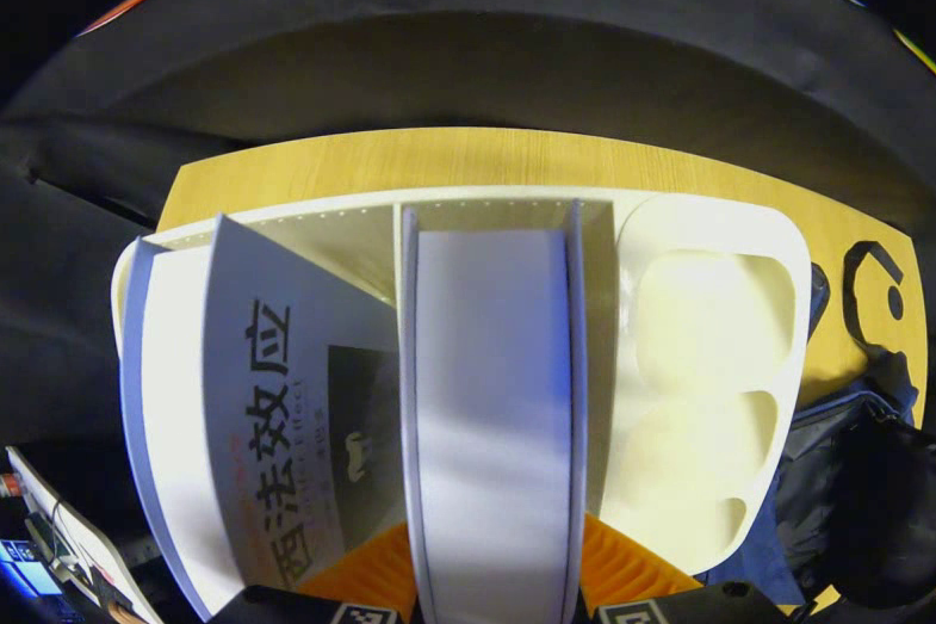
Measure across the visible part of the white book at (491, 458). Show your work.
Physical size ≈ 4.4 cm
Opposite edges: (403, 461), (587, 456)
Size in the image = √((587 − 403)² + (461 − 456)²) = 184 px
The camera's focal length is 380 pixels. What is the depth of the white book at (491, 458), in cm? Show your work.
Depth = focal length × physical size ÷ size in the image = 380 × 4.4 ÷ 184 = 9.1 cm
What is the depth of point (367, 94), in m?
0.24
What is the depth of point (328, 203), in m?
0.11
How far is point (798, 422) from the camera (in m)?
0.22
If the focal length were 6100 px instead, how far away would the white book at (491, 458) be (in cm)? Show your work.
Depth = focal length × physical size ÷ size in the image = 6100 × 4.4 ÷ 184 = 145.9 cm
